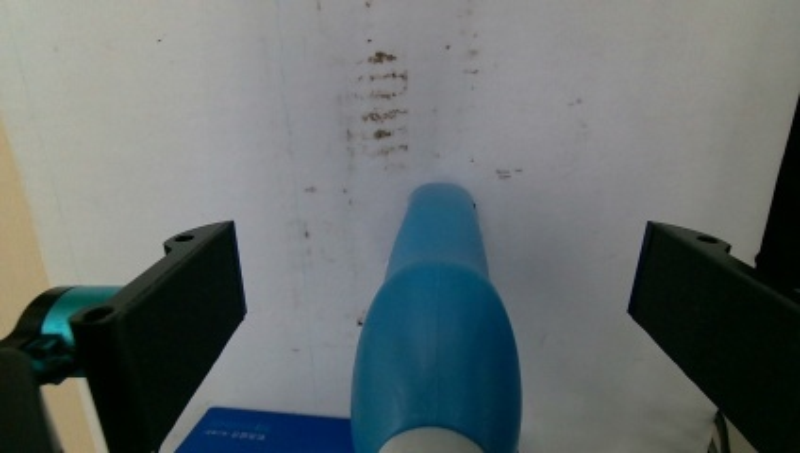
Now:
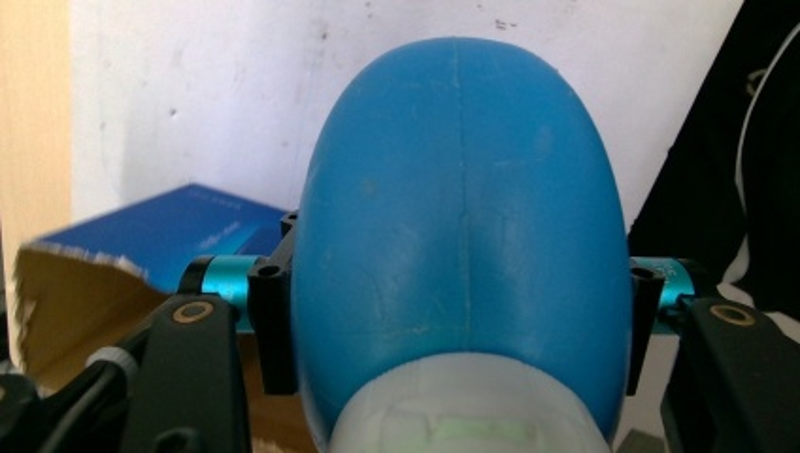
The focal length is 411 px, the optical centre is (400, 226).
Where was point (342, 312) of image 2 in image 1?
out of view
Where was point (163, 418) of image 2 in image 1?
on the gripper
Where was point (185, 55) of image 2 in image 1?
hidden
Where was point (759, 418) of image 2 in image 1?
on the gripper
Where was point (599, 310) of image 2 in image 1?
moved
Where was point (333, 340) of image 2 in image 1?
out of view
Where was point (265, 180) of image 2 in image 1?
[285, 390]
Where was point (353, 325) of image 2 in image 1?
out of view
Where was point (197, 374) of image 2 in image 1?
on the gripper
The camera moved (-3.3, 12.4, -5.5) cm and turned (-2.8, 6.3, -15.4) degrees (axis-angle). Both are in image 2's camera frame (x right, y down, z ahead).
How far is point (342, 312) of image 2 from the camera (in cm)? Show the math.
Same point in image 1: out of view, so can't triangulate
Estimated depth ≈ 6.6 cm
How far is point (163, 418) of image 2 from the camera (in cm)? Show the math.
Same point in image 1: it moves with the camera, so can't triangulate
Estimated depth ≈ 5.1 cm
